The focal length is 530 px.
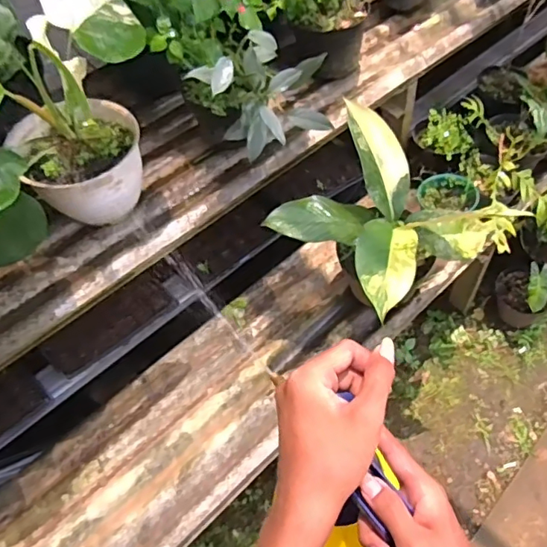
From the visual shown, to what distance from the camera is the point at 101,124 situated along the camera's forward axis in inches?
40.41

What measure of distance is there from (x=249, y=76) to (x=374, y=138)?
0.813 feet

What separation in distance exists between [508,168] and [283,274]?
0.647 metres

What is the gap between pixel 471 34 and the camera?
1392mm

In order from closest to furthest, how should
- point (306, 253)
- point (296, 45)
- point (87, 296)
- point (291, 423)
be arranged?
point (291, 423) < point (87, 296) < point (296, 45) < point (306, 253)

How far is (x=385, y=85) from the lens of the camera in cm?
127.4

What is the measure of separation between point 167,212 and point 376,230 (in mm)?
422

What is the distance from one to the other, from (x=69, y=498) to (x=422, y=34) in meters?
1.363

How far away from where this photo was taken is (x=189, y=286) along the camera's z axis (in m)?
1.300

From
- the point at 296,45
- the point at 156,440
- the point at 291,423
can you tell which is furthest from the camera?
the point at 296,45

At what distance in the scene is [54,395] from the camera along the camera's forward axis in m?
1.169

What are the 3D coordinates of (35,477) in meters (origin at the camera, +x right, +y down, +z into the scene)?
(-0.453, 0.404, 1.100)

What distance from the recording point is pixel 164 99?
1300mm

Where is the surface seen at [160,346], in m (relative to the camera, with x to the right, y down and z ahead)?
(-0.314, 0.221, 1.611)

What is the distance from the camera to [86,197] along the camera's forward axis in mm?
956

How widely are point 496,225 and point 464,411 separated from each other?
0.592m

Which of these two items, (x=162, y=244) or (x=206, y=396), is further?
(x=206, y=396)

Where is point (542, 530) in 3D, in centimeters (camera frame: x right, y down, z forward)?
(73.0, 69.9, 127.7)

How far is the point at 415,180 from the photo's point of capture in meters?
1.353

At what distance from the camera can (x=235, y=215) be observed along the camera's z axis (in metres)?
1.345

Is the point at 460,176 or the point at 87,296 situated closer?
the point at 87,296

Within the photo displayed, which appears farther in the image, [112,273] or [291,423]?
[112,273]

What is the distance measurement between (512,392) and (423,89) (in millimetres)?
1023
